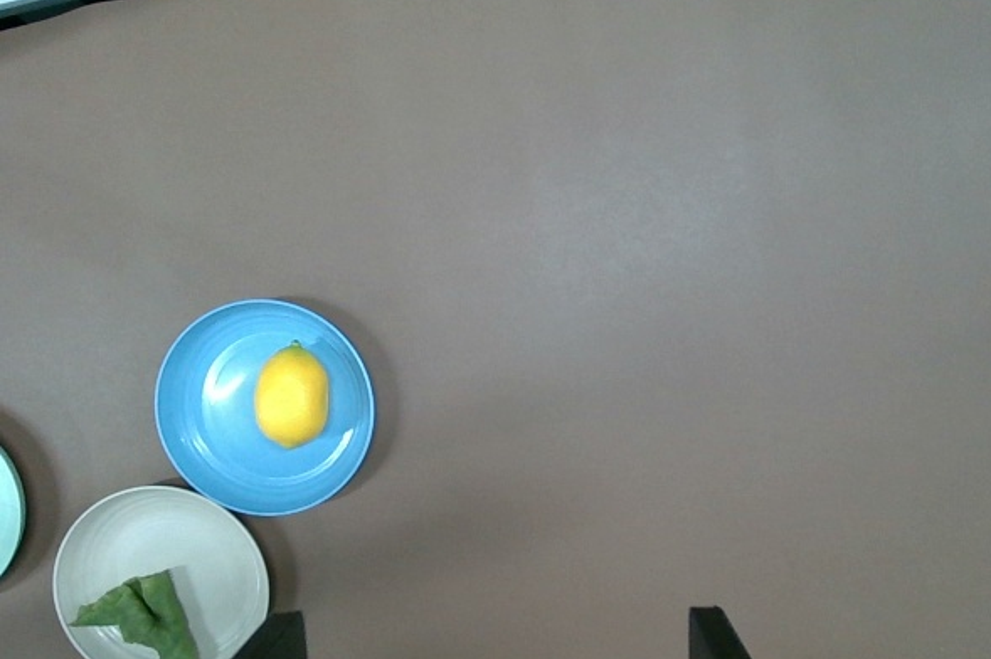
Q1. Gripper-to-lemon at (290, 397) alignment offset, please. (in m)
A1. left 0.198, then up 0.001

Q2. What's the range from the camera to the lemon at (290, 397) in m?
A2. 0.548

